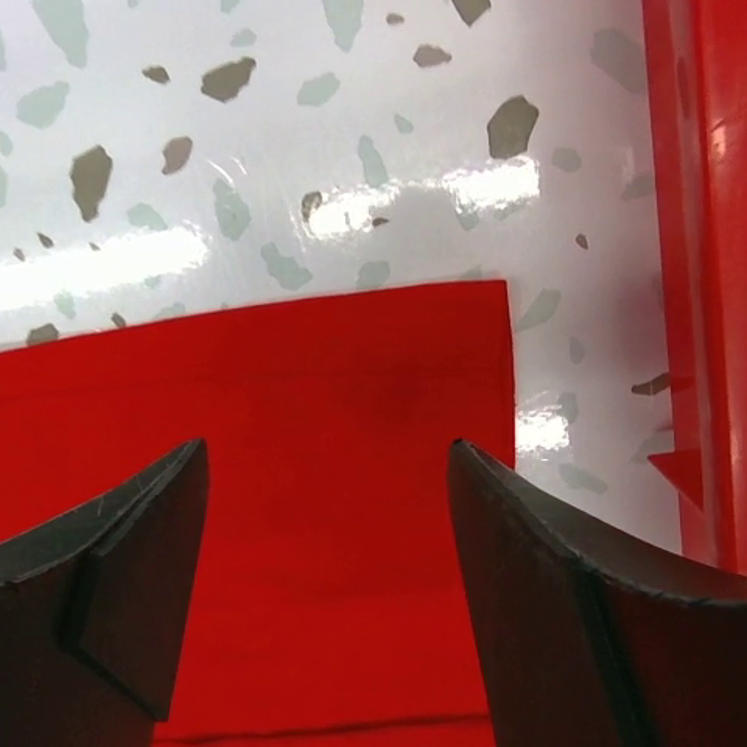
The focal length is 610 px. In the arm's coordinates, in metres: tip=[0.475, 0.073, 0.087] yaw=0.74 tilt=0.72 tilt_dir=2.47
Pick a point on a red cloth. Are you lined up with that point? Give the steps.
Red cloth: at (327, 403)
Spot straight below the gripper: (354, 402)
Error right in the picture ≈ -0.009 m
Error up in the picture ≈ -0.001 m
Picture right, in the arm's axes = (cos(yaw), sin(yaw)) = (cos(0.74), sin(0.74)) = (0.738, 0.674)
Picture up, in the arm's axes = (-sin(yaw), cos(yaw)) = (-0.674, 0.738)
Move = error right × picture right + error up × picture up = -0.009 × (0.738, 0.674) + (-0.001) × (-0.674, 0.738) = (-0.006, -0.007) m
New position = tip + move = (0.475, 0.073) + (-0.006, -0.007) = (0.469, 0.066) m
Length of the move = √((-0.006)² + (-0.007)²) = 0.009 m
Lined up (within 0.02 m)? 0.009 < 0.02, so yes
